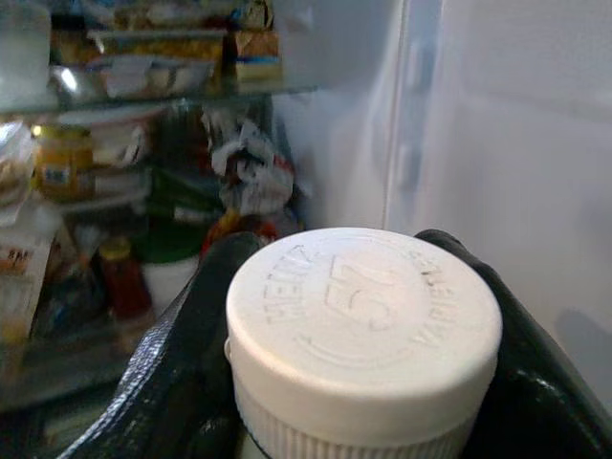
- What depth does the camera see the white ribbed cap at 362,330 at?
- Looks like 5.5 centimeters.
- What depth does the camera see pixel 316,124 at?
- Looks like 49.1 centimeters.
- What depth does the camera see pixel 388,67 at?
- Looks like 35.0 centimeters.
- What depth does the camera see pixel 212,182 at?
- Looks like 59.5 centimeters.
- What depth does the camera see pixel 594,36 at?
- Looks like 16.4 centimeters.
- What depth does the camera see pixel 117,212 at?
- Looks like 49.0 centimeters.
